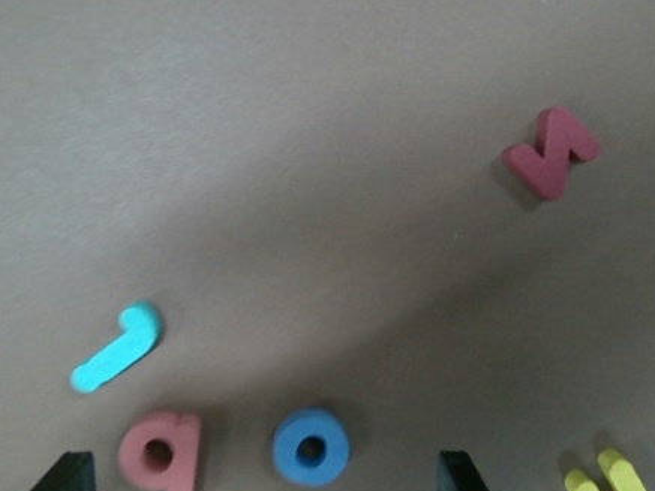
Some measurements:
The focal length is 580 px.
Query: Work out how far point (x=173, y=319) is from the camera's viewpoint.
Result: approx. 190 mm
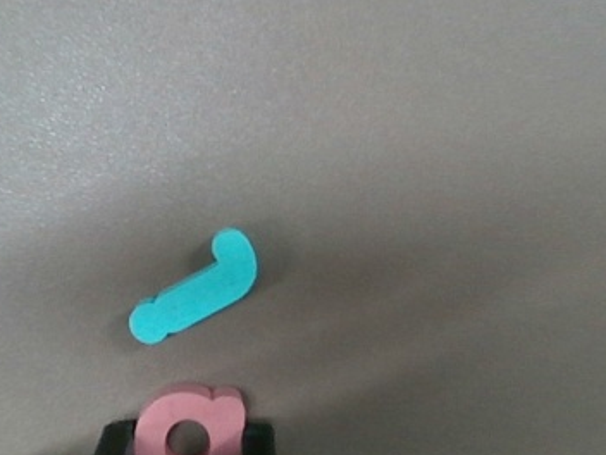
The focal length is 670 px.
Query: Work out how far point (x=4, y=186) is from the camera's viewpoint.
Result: approx. 145 mm
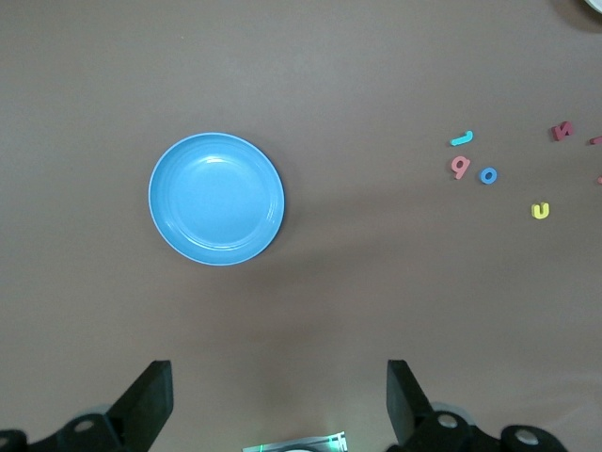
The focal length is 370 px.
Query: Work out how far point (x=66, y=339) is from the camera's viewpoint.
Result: approx. 604 mm
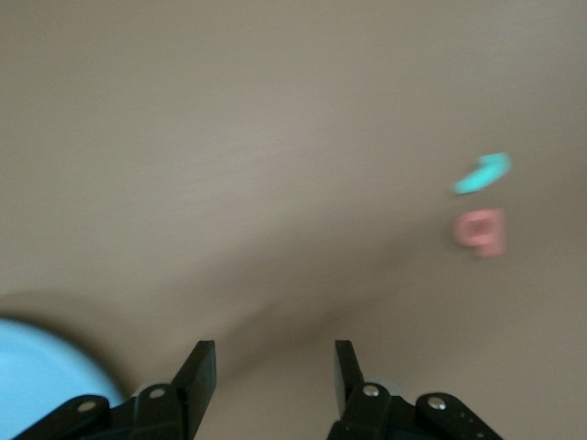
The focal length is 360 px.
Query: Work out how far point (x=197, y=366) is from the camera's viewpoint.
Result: approx. 134 mm
